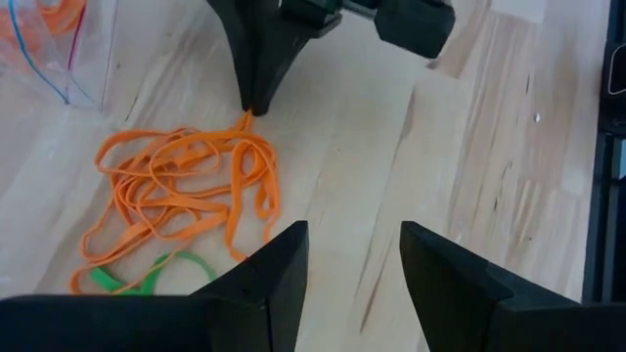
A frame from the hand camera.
As seen in the photo, which lies farther from the camera: the point at (149, 36) or the point at (478, 266)? Answer: the point at (149, 36)
The point at (528, 102) is less than 100 mm from camera, true? Answer: no
What is the depth value of the point at (307, 63)? Answer in millimeters. Answer: 226 mm
From the camera, how far is the point at (91, 177)? Answer in millimeters. Answer: 195 mm
The point at (225, 210): more than 100 mm from the lens or not? Answer: yes
What's the depth to the point at (22, 45)? Answer in millimeters. Answer: 212 mm
Please estimate how far the point at (91, 177) lies from the point at (22, 45). Answer in millimeters. Answer: 108 mm
Find the distance between the point at (478, 266) and the point at (149, 36). Answer in millimeters. Answer: 247 mm
